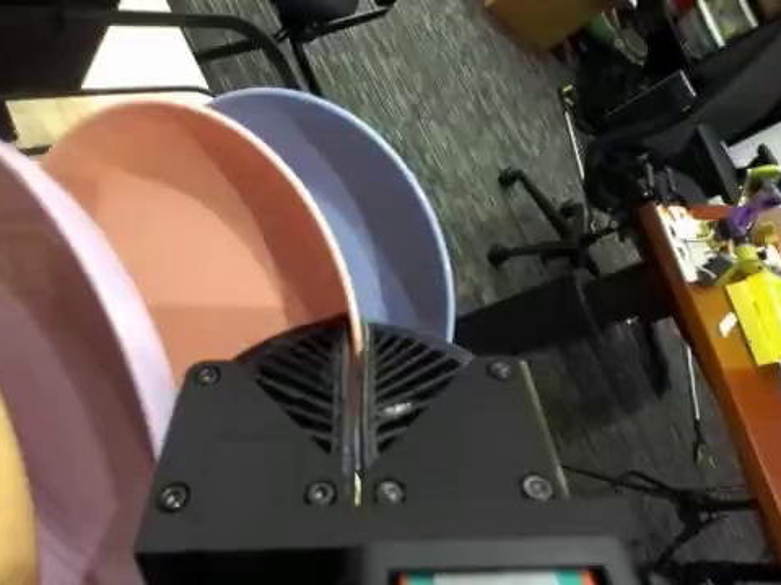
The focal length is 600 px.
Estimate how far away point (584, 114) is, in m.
3.058
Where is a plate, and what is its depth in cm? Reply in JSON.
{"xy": [353, 173], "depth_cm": 25.1}
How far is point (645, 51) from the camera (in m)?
3.411
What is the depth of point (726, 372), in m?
1.074
